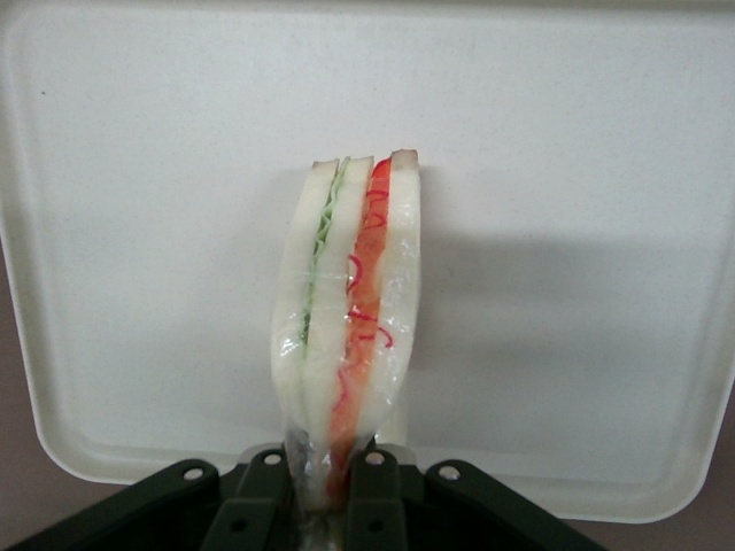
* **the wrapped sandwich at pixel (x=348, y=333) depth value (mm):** 145
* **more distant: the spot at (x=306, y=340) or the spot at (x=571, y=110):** spot at (x=571, y=110)
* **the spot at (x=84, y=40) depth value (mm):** 212
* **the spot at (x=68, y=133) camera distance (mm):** 224
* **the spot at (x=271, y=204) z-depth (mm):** 227
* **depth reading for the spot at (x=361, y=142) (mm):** 217
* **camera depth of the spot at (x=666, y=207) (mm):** 216
